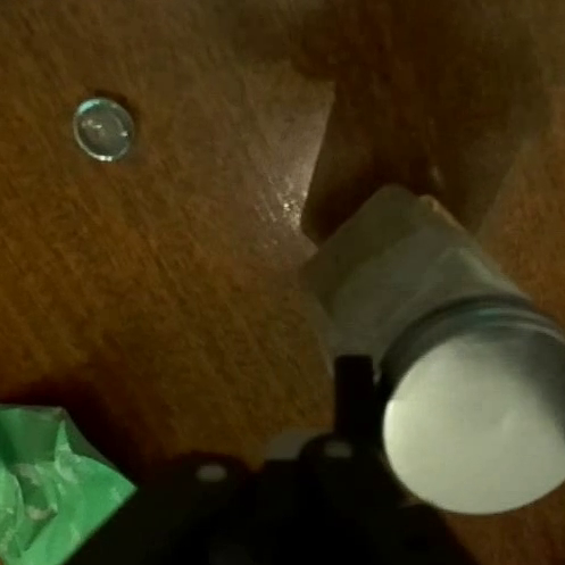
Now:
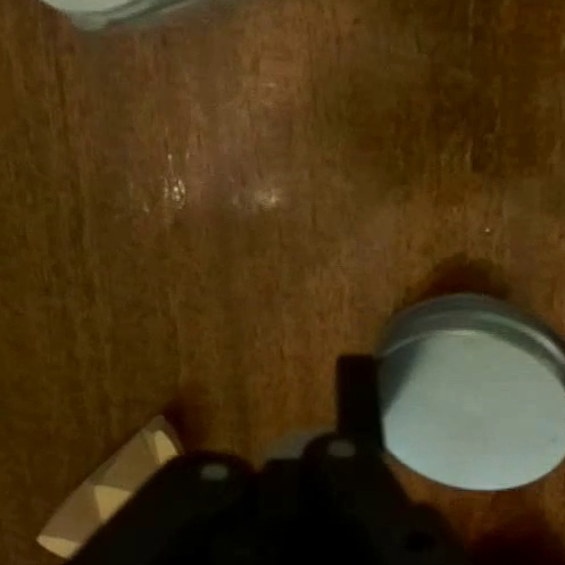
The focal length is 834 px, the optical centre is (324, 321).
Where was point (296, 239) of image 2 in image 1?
out of view
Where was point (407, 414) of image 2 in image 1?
moved
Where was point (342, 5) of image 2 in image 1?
out of view
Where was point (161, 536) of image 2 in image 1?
on the gripper
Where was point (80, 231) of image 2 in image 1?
hidden
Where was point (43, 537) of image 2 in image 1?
out of view
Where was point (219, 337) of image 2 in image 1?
out of view
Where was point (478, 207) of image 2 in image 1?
out of view
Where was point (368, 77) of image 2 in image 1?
out of view
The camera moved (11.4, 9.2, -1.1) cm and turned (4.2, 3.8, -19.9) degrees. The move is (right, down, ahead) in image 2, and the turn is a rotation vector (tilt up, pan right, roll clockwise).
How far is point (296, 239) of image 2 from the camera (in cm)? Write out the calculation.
Match in image 1: out of view, so can't triangulate
Depth ≈ 29.6 cm
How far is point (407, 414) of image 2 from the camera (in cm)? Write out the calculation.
Match in image 1: it moved, so can't triangulate
Depth ≈ 16.8 cm
